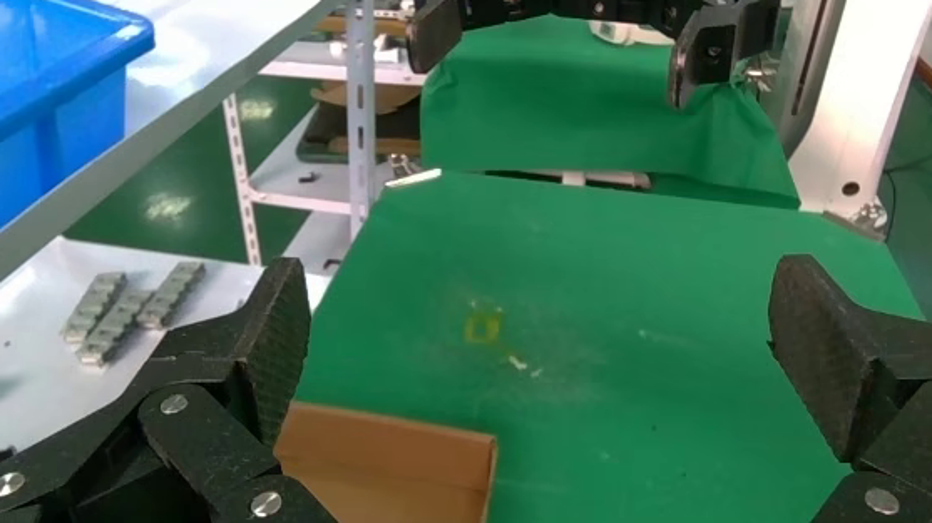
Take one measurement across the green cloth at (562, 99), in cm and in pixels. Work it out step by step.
Real span ≈ 63.4 cm
Opposite edges: (426, 84), (770, 123)
Span in the image = √((770 − 426)² + (123 − 84)²) = 346 px
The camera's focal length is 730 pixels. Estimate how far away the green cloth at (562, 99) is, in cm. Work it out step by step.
Depth = focal length × real span ÷ span in the image = 730 × 63.4 ÷ 346 = 133.8 cm
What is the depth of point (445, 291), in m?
0.72
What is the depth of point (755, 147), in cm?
132.8
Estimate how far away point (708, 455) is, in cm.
57.0
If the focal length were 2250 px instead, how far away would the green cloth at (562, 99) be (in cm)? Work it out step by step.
Depth = focal length × real span ÷ span in the image = 2250 × 63.4 ÷ 346 = 412.3 cm
